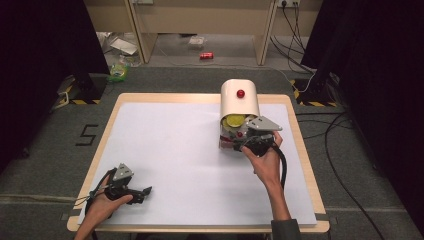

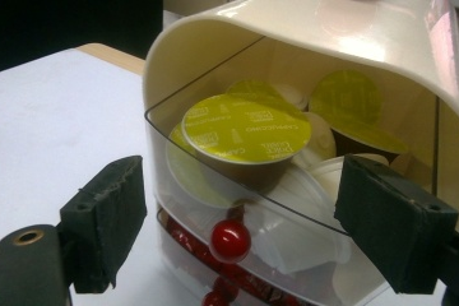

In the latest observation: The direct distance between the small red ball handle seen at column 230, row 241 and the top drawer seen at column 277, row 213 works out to two centimetres.
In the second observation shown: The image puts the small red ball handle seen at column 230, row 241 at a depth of eleven centimetres.
